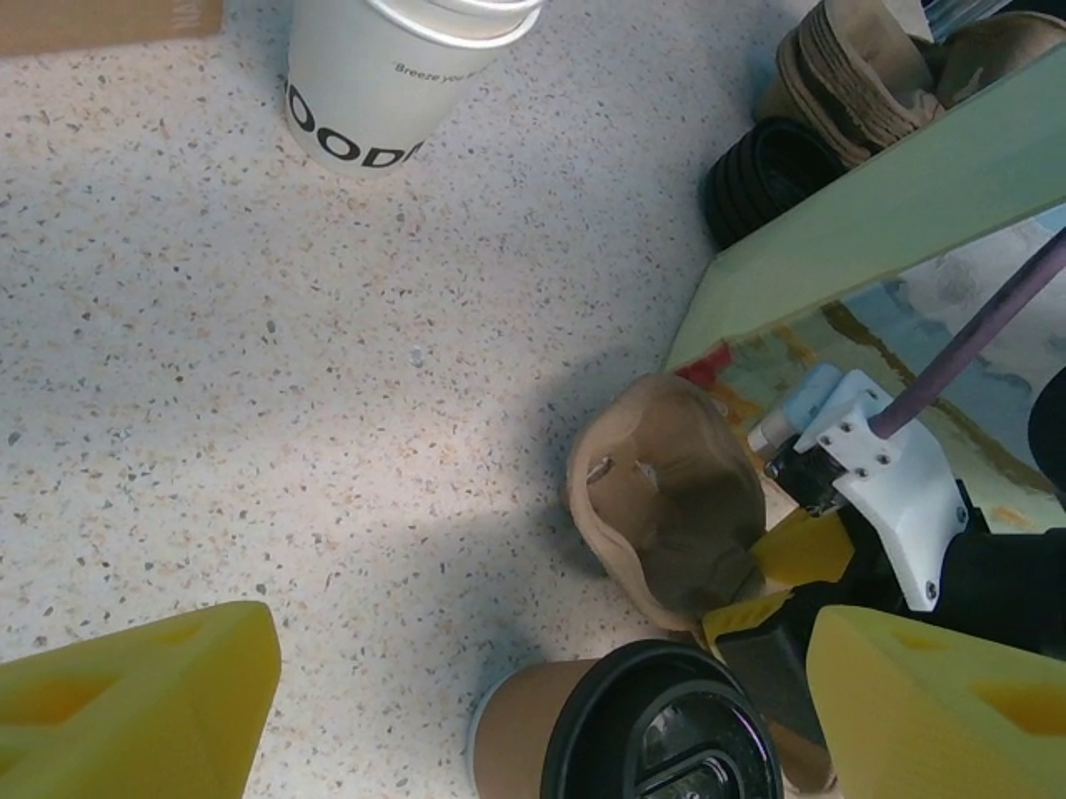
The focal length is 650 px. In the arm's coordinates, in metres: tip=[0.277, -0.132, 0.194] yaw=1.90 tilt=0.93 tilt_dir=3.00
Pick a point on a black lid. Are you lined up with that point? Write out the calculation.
Black lid: pixel (657, 724)
Going straight down, the gripper lands at: (292, 623)
Gap right in the picture ≈ 0.089 m
Gap up in the picture ≈ -0.027 m
Picture right, in the arm's axes = (cos(yaw), sin(yaw)) = (cos(1.90), sin(1.90)) = (-0.323, 0.946)
Picture up, in the arm's axes = (-sin(yaw), cos(yaw)) = (-0.946, -0.323)
Move = gap right · picture right + gap up · picture up = 0.089 · (-0.323, 0.946) + (-0.027) · (-0.946, -0.323) = (-0.003, 0.093) m
Goal = tip + move = (0.277, -0.132) + (-0.003, 0.093) = (0.274, -0.039) m
Length of the move = √((-0.003)² + 0.093²) = 0.093 m
Lined up (within 0.02 m)? 0.093 ≥ 0.02, so no
